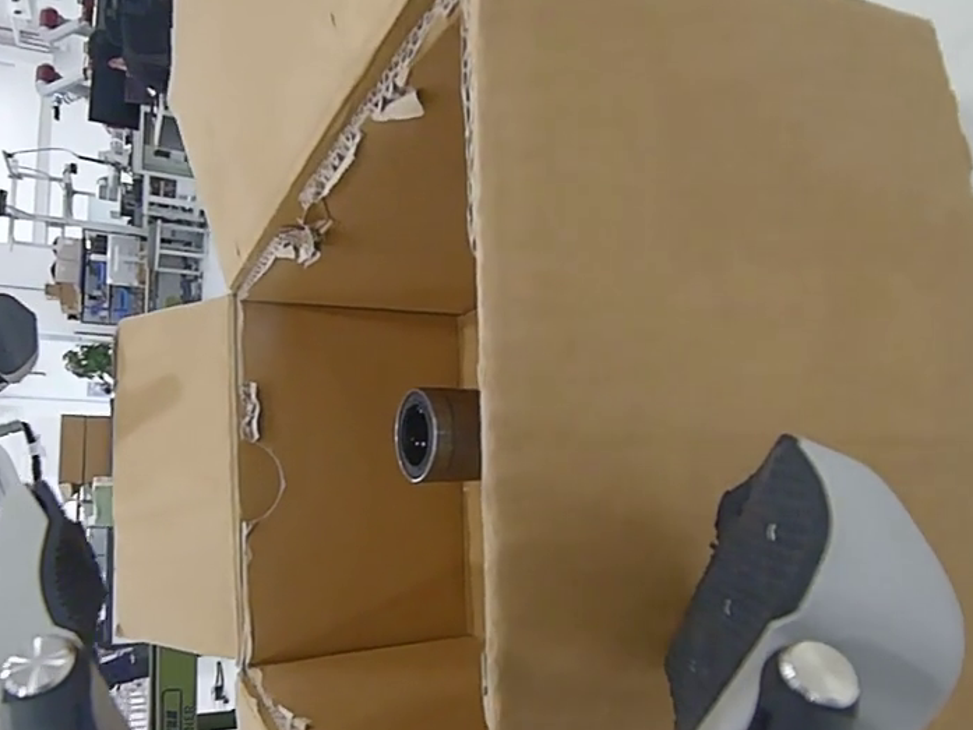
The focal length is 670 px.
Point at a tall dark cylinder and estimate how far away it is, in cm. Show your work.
Pixel: (440, 420)
Edge pixels: (436, 388), (436, 482)
Apparent span = 482 - 388 = 94 px
Actual span: about 5.0 cm
Distance from the camera = focal length * actual span / apparent span = 670 * 5.0 / 94 = 35.6 cm
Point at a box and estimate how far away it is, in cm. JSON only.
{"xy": [663, 205], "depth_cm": 13.3}
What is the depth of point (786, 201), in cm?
14.0
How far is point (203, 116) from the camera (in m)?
0.332
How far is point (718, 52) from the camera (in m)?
0.138
